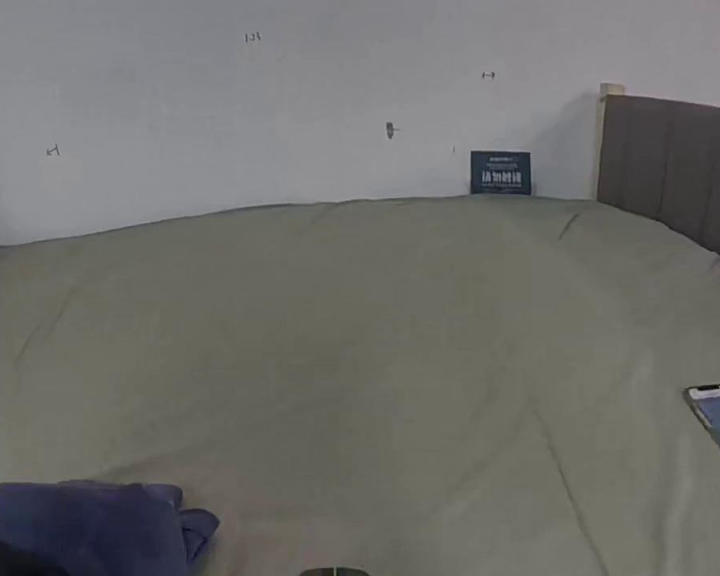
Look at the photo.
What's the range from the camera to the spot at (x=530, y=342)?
48.5 centimeters
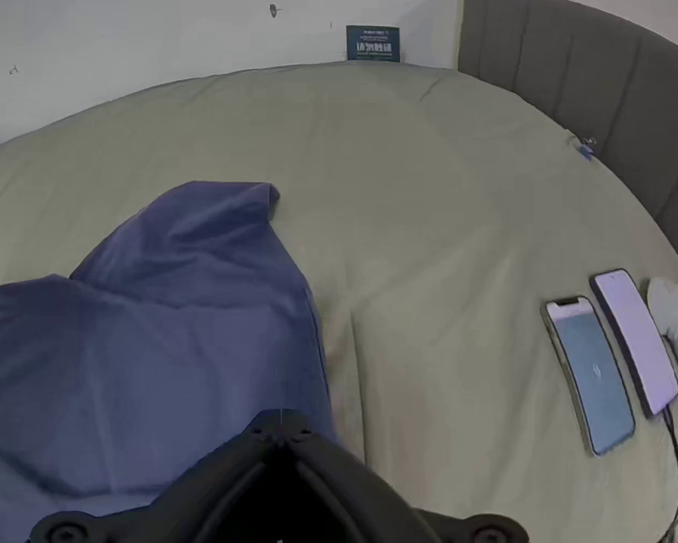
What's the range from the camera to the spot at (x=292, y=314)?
21.1 centimeters
